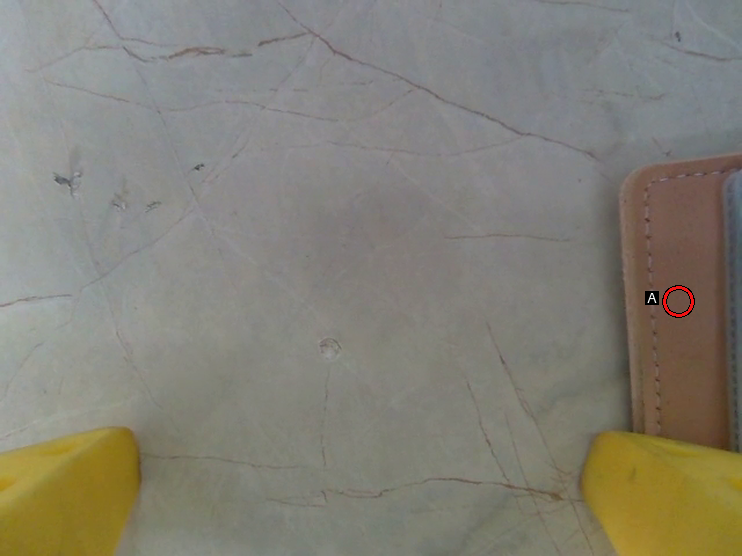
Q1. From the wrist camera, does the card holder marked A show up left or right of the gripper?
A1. right

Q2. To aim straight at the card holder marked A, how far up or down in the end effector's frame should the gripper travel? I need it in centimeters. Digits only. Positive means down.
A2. -3.1

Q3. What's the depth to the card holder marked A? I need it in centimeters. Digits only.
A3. 8.5

